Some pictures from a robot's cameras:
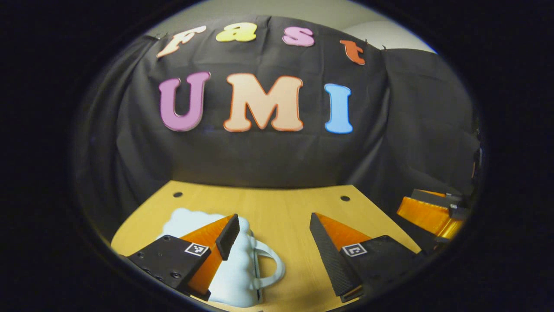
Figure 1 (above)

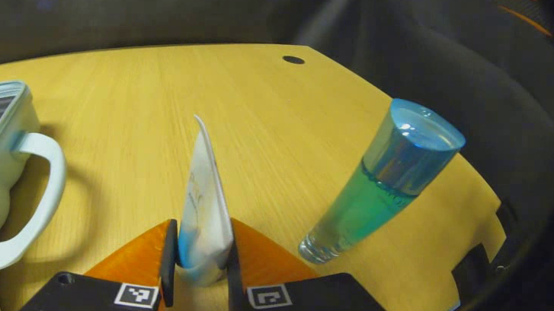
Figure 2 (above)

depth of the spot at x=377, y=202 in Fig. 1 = 0.694 meters.
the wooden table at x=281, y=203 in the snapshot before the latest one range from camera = 0.572 meters.
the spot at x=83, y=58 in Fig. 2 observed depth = 0.359 meters.
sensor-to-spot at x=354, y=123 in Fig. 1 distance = 0.637 meters.
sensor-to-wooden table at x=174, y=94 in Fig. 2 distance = 0.318 meters.
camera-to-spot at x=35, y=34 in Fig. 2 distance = 0.276 meters.
